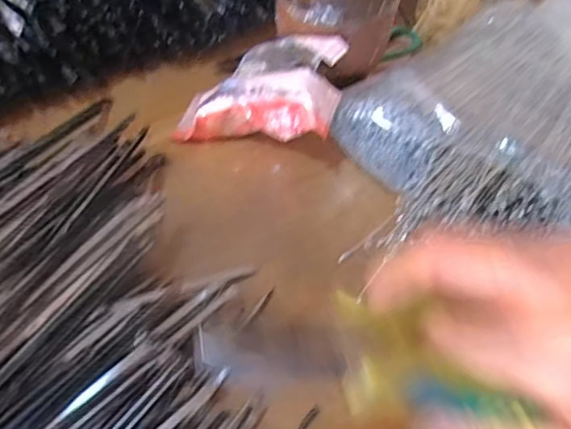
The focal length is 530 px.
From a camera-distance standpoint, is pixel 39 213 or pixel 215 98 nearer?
pixel 39 213

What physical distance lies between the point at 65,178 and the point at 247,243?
11.4cm

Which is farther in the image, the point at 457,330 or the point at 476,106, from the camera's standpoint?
the point at 476,106

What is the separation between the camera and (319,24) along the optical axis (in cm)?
35.0

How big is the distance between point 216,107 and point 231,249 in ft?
0.35

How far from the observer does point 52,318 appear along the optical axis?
24.0 cm

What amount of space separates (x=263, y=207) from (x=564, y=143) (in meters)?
0.19

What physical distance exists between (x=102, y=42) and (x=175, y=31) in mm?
57

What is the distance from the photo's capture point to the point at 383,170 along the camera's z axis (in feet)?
1.15

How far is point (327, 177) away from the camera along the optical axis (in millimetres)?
375

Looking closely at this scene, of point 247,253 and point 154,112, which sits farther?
point 154,112

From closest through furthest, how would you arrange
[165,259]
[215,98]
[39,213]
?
[39,213] → [165,259] → [215,98]

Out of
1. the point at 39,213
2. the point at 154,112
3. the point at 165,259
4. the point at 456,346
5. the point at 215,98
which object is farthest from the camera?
the point at 154,112

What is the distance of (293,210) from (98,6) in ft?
0.66

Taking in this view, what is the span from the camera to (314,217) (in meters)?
0.35

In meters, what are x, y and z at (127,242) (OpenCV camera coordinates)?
(-0.082, 0.014, 0.272)

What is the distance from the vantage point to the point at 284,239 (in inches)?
13.41

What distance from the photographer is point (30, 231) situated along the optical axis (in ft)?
0.84

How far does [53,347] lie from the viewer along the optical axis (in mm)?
236

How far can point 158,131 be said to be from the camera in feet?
1.28

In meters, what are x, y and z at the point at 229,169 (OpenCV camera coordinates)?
(-0.040, -0.032, 0.372)

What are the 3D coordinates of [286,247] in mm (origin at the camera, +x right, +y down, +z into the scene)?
(1, 21, 336)

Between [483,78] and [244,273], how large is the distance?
0.664 feet
